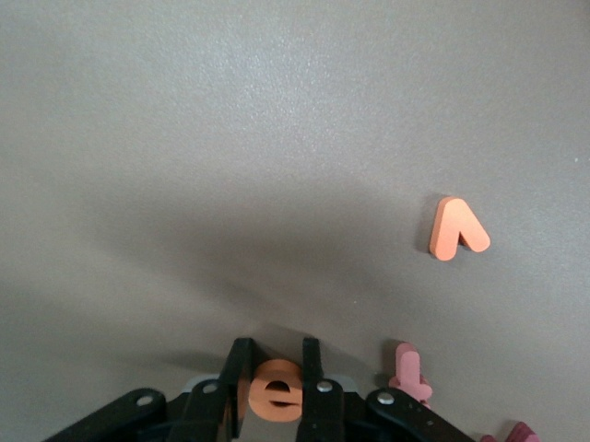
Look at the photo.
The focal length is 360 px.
Operator: What is the depth value of point (212, 214), in mm? Format: JSON
Robot: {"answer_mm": 144}
Operator: What is the depth value of point (280, 54), in mm? Format: JSON
Robot: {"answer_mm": 134}
Operator: What is the depth value of point (560, 93), in mm? Format: JSON
Robot: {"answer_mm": 140}
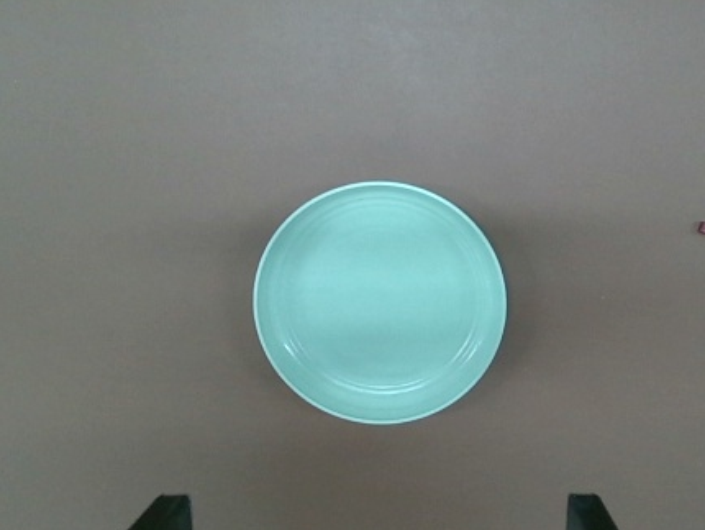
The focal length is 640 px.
Operator: What is the depth value of point (441, 512), in mm? Format: JSON
Robot: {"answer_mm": 558}
Operator: What is the depth value of point (532, 223), in mm? Format: JSON
Robot: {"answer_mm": 495}
Operator: What is the depth value of point (159, 392), in mm? Format: JSON
Robot: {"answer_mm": 556}
